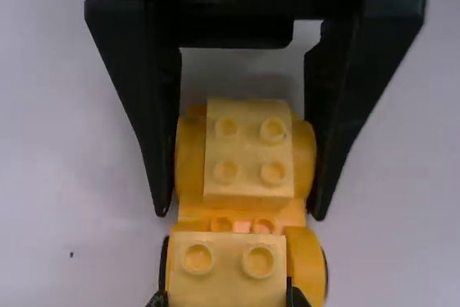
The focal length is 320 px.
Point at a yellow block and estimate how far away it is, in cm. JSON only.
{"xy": [249, 163], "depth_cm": 11.3}
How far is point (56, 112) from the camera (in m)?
0.162
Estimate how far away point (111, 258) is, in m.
0.140
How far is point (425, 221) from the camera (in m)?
0.152
